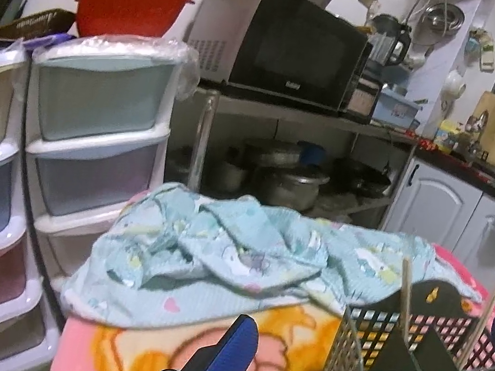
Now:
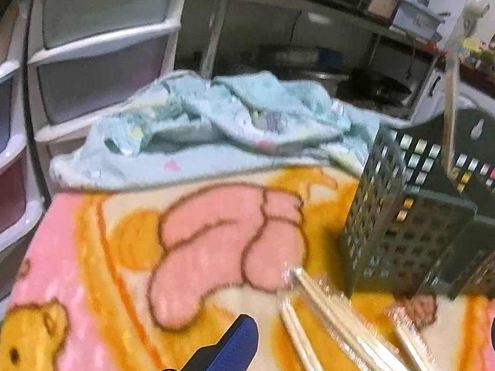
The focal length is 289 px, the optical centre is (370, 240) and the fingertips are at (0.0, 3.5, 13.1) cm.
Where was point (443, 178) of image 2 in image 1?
[399, 344]
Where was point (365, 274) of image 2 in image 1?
out of view
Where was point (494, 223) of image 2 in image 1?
out of view
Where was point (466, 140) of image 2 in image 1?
[422, 305]
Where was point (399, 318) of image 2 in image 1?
out of view
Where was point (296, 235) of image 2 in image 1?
out of view
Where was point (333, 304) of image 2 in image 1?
out of view
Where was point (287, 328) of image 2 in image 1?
out of view
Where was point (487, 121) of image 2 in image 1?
[441, 287]
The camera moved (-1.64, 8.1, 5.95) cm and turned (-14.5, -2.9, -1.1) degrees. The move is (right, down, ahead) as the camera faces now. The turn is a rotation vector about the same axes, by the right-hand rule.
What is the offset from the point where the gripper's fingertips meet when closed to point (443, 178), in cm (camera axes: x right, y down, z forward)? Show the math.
Same point in image 1: (399, 344)
Lens distortion: too large to triangulate
Depth by eye ≈ 22.6 cm
Right of the camera ≈ 6.0 cm
Down from the camera ≈ -5.1 cm
From the fingertips = (right, down, depth) - fingertips = (6.0, -5.1, 22.6) - (0.0, 3.5, 13.1) = (6.0, -8.6, 9.5) cm
Between the fingers? no
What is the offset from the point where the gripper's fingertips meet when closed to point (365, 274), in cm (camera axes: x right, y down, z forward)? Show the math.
Same point in image 1: out of view, so can't triangulate
Depth by eye ≈ 22.3 cm
Right of the camera = (x - centre x) · depth / focal length = (365 - 370) · 22.3 / 289 = -0.4 cm
Down from the camera = (y - centre y) · depth / focal length = (274 - 240) · 22.3 / 289 = 2.6 cm
From the fingertips = (right, down, depth) - fingertips = (-0.4, 2.6, 22.3) - (0.0, 3.5, 13.1) = (-0.4, -0.9, 9.2) cm
Between the fingers? no
